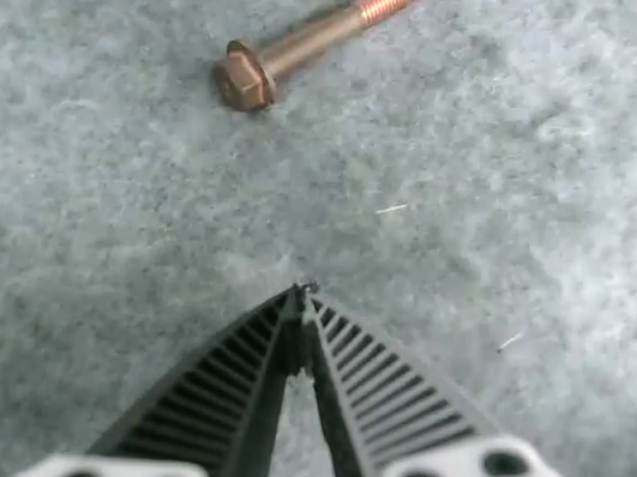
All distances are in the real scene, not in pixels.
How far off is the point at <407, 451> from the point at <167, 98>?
around 4.3 inches
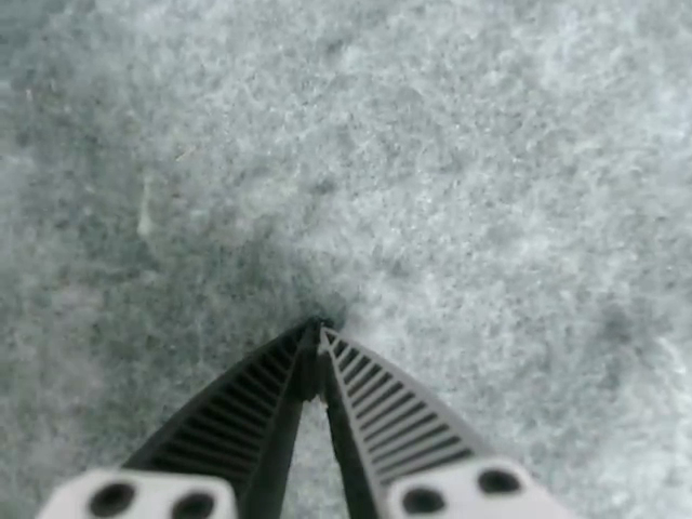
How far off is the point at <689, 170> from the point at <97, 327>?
around 6.3 inches
